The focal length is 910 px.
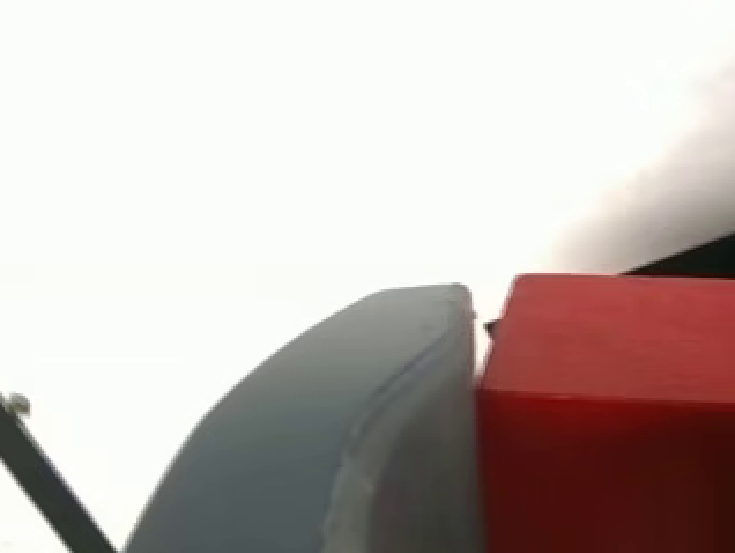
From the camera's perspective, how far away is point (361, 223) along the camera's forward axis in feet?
0.87

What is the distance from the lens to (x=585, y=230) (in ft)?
0.81

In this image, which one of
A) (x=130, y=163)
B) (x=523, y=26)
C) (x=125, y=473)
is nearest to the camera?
(x=523, y=26)

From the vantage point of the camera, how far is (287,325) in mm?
284

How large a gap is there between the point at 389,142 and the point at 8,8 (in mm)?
114

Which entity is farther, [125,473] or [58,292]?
[125,473]

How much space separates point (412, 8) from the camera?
24.0 centimetres

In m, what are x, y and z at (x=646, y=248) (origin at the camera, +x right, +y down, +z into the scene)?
(0.076, -0.008, 0.243)

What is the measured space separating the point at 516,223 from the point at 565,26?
53mm

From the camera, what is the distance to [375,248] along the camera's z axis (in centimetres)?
26.7

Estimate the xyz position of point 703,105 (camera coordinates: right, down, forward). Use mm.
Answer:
(85, -43, 226)

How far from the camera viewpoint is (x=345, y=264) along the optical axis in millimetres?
271

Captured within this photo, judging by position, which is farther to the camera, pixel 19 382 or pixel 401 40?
pixel 19 382

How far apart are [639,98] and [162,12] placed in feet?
0.43

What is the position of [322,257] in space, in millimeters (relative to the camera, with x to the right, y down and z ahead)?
(-13, -5, 273)

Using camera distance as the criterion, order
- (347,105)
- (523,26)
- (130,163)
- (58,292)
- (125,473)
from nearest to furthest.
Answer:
(523,26) < (347,105) < (130,163) < (58,292) < (125,473)

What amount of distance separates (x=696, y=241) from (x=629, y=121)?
0.04 meters

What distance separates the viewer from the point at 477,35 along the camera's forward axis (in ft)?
0.78

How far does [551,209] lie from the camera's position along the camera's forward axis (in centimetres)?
24.7

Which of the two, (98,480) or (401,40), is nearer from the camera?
(401,40)

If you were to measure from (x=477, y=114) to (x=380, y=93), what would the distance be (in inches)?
1.06

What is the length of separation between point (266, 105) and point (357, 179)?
0.104ft

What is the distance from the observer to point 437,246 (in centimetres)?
26.1
